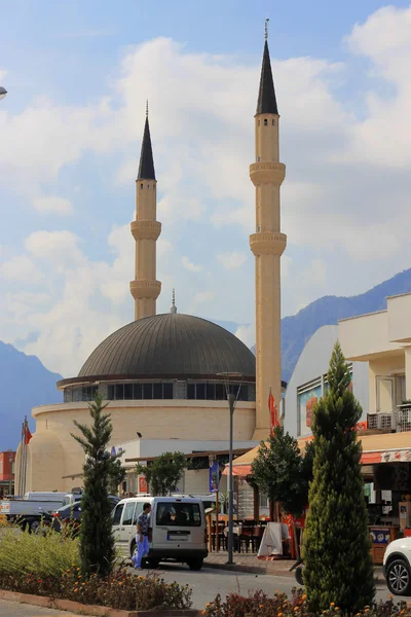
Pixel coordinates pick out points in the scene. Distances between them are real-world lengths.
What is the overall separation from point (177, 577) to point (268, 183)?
41216mm

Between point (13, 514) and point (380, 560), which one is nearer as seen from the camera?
point (380, 560)

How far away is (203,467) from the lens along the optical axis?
52.1 m

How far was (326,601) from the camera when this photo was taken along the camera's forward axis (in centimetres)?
1091

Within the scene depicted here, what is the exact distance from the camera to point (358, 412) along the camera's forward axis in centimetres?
1157

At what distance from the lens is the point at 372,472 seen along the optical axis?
2892 cm

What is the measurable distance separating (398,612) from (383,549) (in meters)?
13.1

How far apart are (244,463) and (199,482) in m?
26.0

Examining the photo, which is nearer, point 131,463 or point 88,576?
point 88,576

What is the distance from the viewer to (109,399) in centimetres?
6856

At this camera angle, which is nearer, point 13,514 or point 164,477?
point 13,514

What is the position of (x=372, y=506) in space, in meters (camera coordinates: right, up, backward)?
(4.55, -5.39, -28.39)

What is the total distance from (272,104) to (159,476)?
26262mm

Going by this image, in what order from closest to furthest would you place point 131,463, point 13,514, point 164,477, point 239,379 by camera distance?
point 13,514 → point 164,477 → point 131,463 → point 239,379

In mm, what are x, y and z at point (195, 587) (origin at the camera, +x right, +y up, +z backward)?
(-174, -4969, -18547)

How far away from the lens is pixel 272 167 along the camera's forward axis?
60.1m

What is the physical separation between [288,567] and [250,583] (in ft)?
13.7

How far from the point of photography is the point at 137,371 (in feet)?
225

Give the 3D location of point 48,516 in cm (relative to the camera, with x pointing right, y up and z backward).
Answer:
(-541, -718, -3594)

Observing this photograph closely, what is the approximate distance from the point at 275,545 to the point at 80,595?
12842 mm

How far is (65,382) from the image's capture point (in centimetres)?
7319

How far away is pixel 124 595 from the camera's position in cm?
1355

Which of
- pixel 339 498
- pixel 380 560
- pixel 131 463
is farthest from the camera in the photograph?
pixel 131 463
